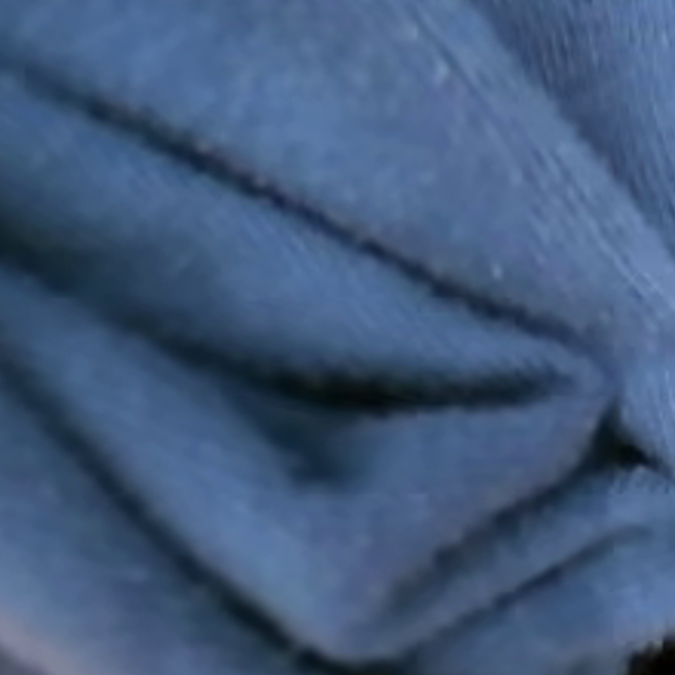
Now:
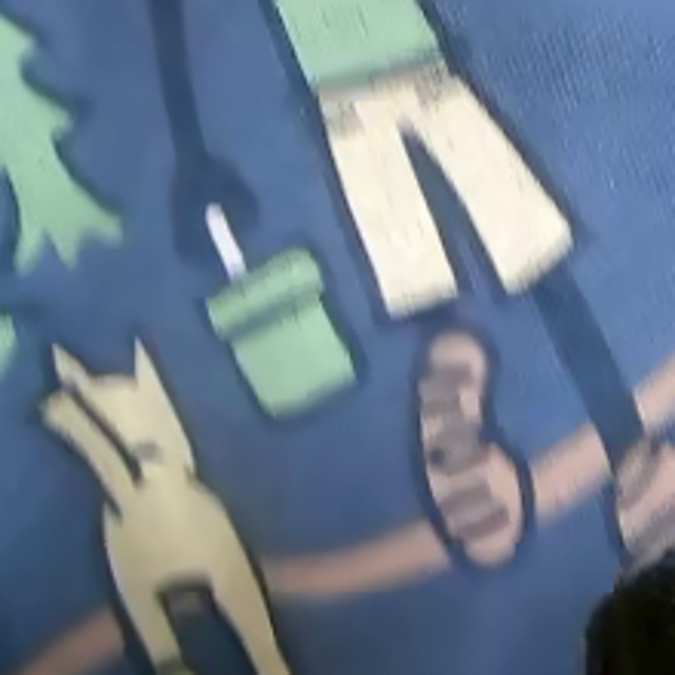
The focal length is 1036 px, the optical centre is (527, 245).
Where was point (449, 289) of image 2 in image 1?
out of view
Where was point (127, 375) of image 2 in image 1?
out of view
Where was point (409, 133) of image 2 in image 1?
out of view
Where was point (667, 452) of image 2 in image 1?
out of view
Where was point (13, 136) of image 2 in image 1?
out of view
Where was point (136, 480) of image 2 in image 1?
out of view
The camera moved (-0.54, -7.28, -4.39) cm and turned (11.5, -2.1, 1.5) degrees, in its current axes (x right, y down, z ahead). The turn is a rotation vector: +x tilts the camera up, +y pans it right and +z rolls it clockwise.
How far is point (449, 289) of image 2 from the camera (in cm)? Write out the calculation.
In image 1: out of view, so can't triangulate
Depth by eye ≈ 13.6 cm
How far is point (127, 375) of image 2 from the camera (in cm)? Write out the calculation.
In image 1: out of view, so can't triangulate
Depth by eye ≈ 13.8 cm
